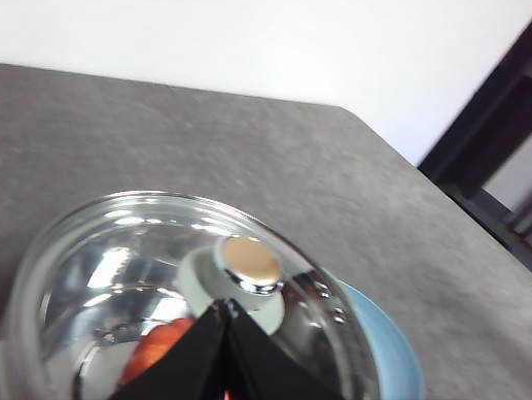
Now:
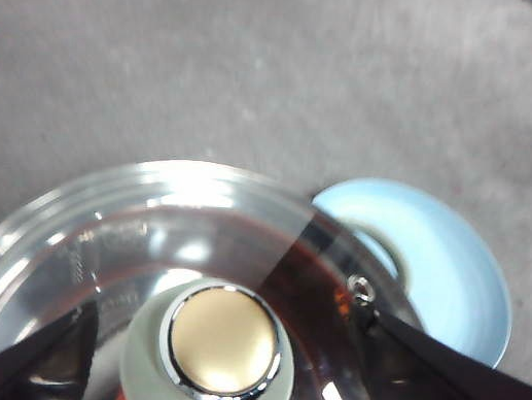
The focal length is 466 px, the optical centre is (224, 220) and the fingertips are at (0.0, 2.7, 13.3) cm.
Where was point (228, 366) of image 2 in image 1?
[254, 276]
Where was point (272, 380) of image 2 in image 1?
[278, 290]
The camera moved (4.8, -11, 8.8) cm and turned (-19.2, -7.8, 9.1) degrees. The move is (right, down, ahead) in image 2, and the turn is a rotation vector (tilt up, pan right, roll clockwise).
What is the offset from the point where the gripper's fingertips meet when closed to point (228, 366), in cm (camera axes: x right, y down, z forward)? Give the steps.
Match in image 1: (254, 276)
Lens distortion: small
Without the rotation = (254, 276) rotated by (19.2, 7.8, -9.1) degrees = (316, 107)
Parallax in y = 107 - 366 = -259 px
Pixels from centre = 107 - 220 = -113 px
Depth = (focal length * move down - pixels from centre * move ahead) / parallax = (466 * (-11) - (-113) * 8.8) / (-259) = (-5126 - (-994.4)) / (-259) = -4131.6 / (-259) = 16.0 cm
Right of the camera = (x - centre x) * depth / focal length = (228 - 224) * 16.0 / 466 = 0.1 cm
Down from the camera = (y - centre y) * depth / focal length = (366 - 220) * 16.0 / 466 = 5.0 cm
From the fingertips = (right, down, depth) - fingertips = (0.1, 5.0, 16.0) - (0.0, 2.7, 13.3) = (0.1, 2.3, 2.7) cm
Would closing now pinch that exact spot? no
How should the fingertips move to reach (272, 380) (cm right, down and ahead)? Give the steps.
Match in image 1: (278, 290)
Lens distortion: small
Without the rotation = (278, 290) rotated by (19.2, 7.8, -9.1) degrees = (343, 117)
Parallax in y = 117 - 380 = -263 px
Pixels from centre = 117 - 220 = -103 px
Depth = (focal length * move down - pixels from centre * move ahead) / parallax = (466 * (-11) - (-103) * 8.8) / (-263) = (-5126 - (-906.4)) / (-263) = -4219.6 / (-263) = 16.0 cm
Right of the camera = (x - centre x) * depth / focal length = (272 - 224) * 16.0 / 466 = 1.6 cm
Down from the camera = (y - centre y) * depth / focal length = (380 - 220) * 16.0 / 466 = 5.5 cm
From the fingertips = (right, down, depth) - fingertips = (1.6, 5.5, 16.0) - (0.0, 2.7, 13.3) = (1.6, 2.8, 2.7) cm
Would closing now pinch that exact spot? no
